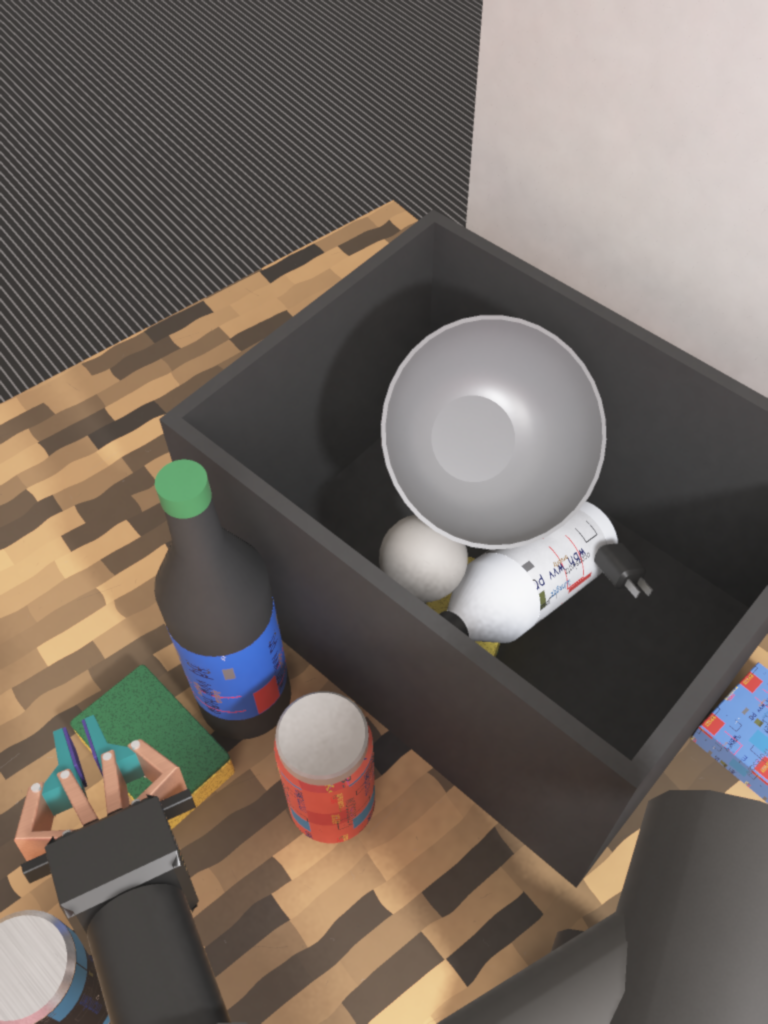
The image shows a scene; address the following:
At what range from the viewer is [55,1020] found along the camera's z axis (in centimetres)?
59.6

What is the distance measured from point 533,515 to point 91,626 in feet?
1.288

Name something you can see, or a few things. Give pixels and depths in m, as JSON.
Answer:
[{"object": "bottle", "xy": [528, 579], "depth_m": 0.745}, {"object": "bowl", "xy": [493, 432], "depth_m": 0.769}]

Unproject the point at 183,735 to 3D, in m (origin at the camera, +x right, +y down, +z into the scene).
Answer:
(-0.154, 0.172, 0.764)

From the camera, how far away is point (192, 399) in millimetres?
711

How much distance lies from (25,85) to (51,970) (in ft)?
7.766

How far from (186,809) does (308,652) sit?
0.318m

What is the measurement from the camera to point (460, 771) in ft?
2.438

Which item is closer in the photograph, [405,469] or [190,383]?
[405,469]

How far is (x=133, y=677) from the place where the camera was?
791 mm

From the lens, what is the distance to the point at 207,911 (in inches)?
28.51

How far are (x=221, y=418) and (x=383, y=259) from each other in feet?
0.610

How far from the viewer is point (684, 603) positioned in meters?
0.862

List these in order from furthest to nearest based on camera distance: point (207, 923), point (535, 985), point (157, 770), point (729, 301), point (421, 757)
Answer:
point (729, 301)
point (421, 757)
point (207, 923)
point (157, 770)
point (535, 985)

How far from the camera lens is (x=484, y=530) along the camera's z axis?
73.8 centimetres

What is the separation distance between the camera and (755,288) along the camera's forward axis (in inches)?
38.34

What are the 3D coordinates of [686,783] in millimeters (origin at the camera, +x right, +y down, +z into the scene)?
(236, 212, 775)

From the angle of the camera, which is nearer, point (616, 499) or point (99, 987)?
point (99, 987)
